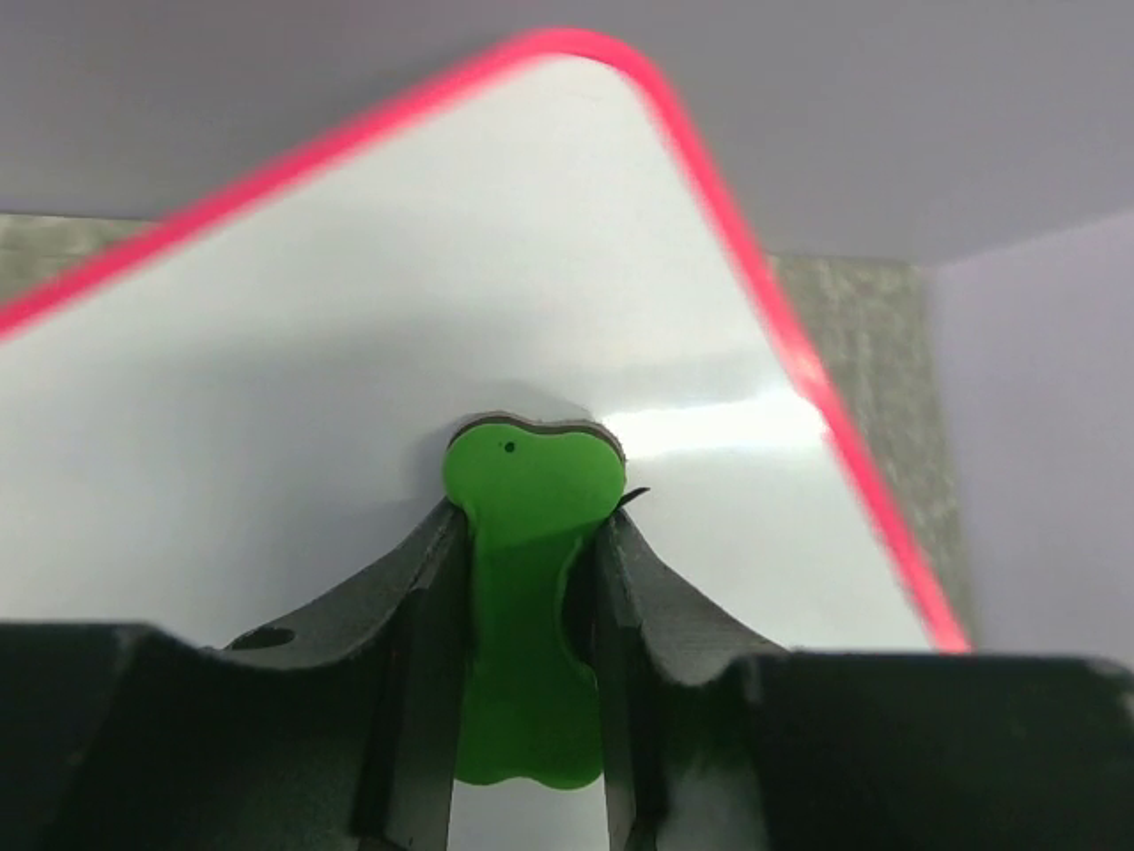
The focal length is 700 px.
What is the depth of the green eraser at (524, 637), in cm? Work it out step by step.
Physical size ≈ 7.2 cm
Endpoints: (516, 778), (537, 424)
Size in the image = √((537 - 516)² + (778 - 424)²) = 355 px
Distance from the camera = focal length × physical size / size in the image = 700 × 7.2 / 355 = 14.2 cm
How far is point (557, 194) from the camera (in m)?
0.144
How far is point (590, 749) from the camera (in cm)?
13.8
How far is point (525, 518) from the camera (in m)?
0.131
